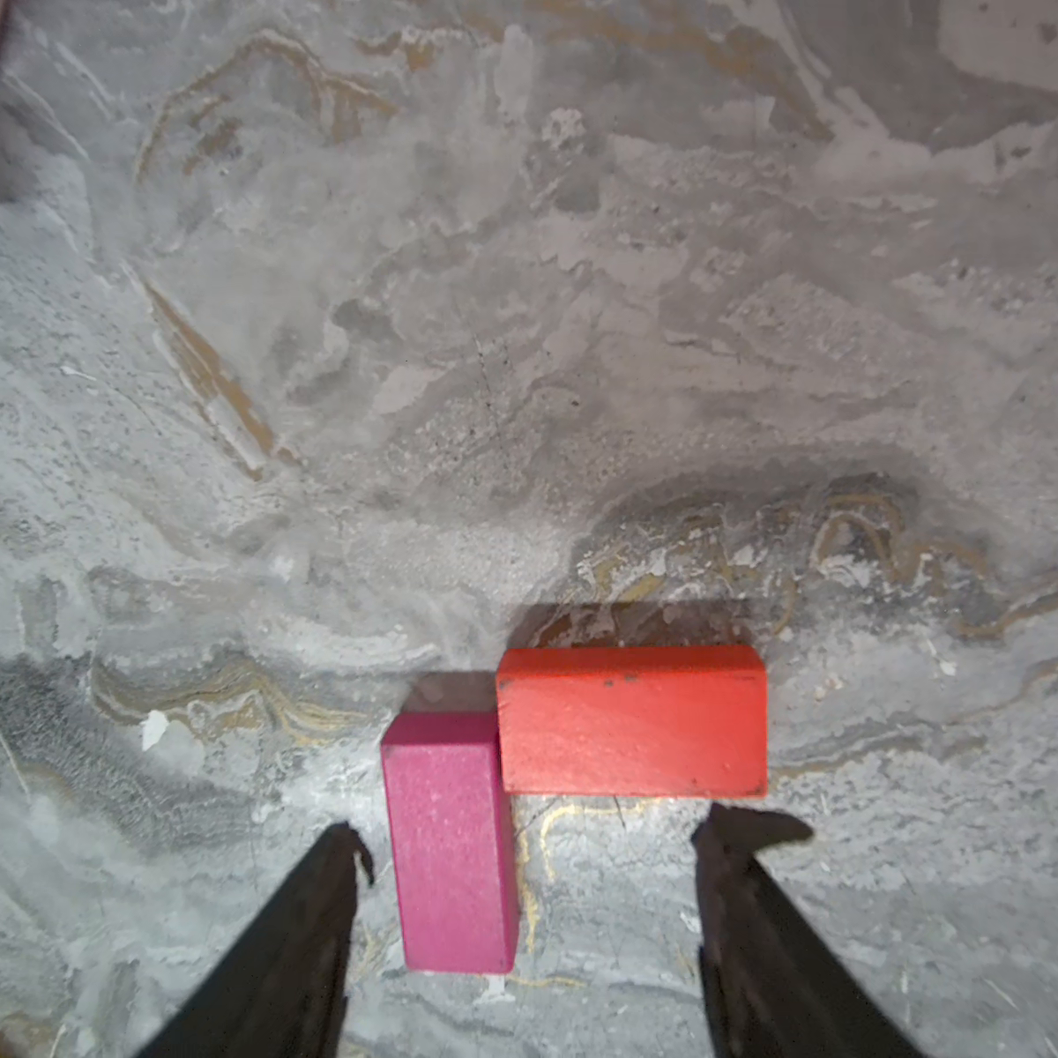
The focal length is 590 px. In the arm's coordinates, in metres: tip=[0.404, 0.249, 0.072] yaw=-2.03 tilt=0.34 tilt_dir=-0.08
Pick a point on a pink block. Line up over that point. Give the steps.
Pink block: at (450, 813)
Going straight down, the gripper lands at: (558, 731)
Offset right in the image ≈ -0.026 m
Offset up in the image ≈ -0.022 m
Image right, in the arm's axes = (cos(yaw), sin(yaw)) = (cos(-2.03), sin(-2.03)) = (-0.443, -0.896)
Image up, in the arm's axes = (-sin(yaw), cos(yaw)) = (0.896, -0.443)
Move = offset right × image right + offset up × image up = -0.026 × (-0.443, -0.896) + (-0.022) × (0.896, -0.443) = (-0.008, 0.033) m
Goal = tip + move = (0.404, 0.249) + (-0.008, 0.033) = (0.396, 0.282) m
Length of the move = √((-0.008)² + 0.033²) = 0.034 m
Lined up before moving (within 0.02 m)? 0.034 ≥ 0.02, so no
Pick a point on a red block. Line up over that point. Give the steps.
Red block: at (620, 721)
Going straight down, the gripper lands at: (558, 731)
Offset right in the image ≈ 0.014 m
Offset up in the image ≈ 0.003 m
Image right, in the arm's axes = (cos(yaw), sin(yaw)) = (cos(-2.03), sin(-2.03)) = (-0.443, -0.896)
Image up, in the arm's axes = (-sin(yaw), cos(yaw)) = (0.896, -0.443)
Move = offset right × image right + offset up × image up = 0.014 × (-0.443, -0.896) + 0.003 × (0.896, -0.443) = (-0.004, -0.014) m
Goal = tip + move = (0.404, 0.249) + (-0.004, -0.014) = (0.400, 0.235) m
Length of the move = √((-0.004)² + (-0.014)²) = 0.015 m
Lined up before moving (within 0.02 m)? 0.015 < 0.02, so yes
